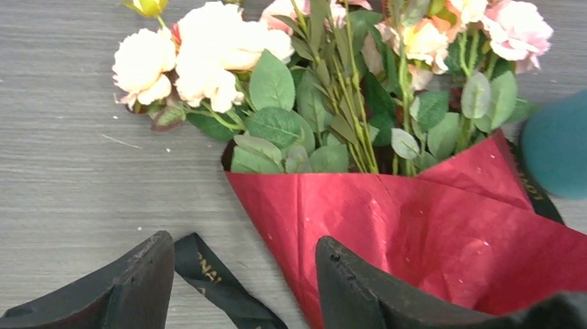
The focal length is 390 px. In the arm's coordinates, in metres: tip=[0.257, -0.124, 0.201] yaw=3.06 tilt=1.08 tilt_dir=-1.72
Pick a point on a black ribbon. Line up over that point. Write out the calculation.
Black ribbon: at (200, 268)
Where the gripper would land: (219, 259)
Offset right in the image ≈ -0.015 m
Offset up in the image ≈ -0.008 m
Image right, in the arm's axes = (cos(yaw), sin(yaw)) = (cos(3.06), sin(3.06)) = (-0.997, 0.082)
Image up, in the arm's axes = (-sin(yaw), cos(yaw)) = (-0.082, -0.997)
Move = offset right × image right + offset up × image up = -0.015 × (-0.997, 0.082) + (-0.008) × (-0.082, -0.997) = (0.016, 0.007) m
Target = tip + move = (0.257, -0.124) + (0.016, 0.007) = (0.273, -0.117) m
Distance to move = √(0.016² + 0.007²) = 0.017 m
Already lined up (within 0.02 m)? 0.017 < 0.02, so yes
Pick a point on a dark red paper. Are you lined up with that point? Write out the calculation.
Dark red paper: at (444, 227)
Where the gripper would land: (219, 259)
Offset right in the image ≈ 0.176 m
Offset up in the image ≈ 0.024 m
Image right, in the arm's axes = (cos(yaw), sin(yaw)) = (cos(3.06), sin(3.06)) = (-0.997, 0.082)
Image up, in the arm's axes = (-sin(yaw), cos(yaw)) = (-0.082, -0.997)
Move = offset right × image right + offset up × image up = 0.176 × (-0.997, 0.082) + 0.024 × (-0.082, -0.997) = (-0.177, -0.009) m
Target = tip + move = (0.257, -0.124) + (-0.177, -0.009) = (0.080, -0.133) m
Distance to move = √((-0.177)² + (-0.009)²) = 0.177 m
Lined up (within 0.02 m)? 0.177 ≥ 0.02, so no
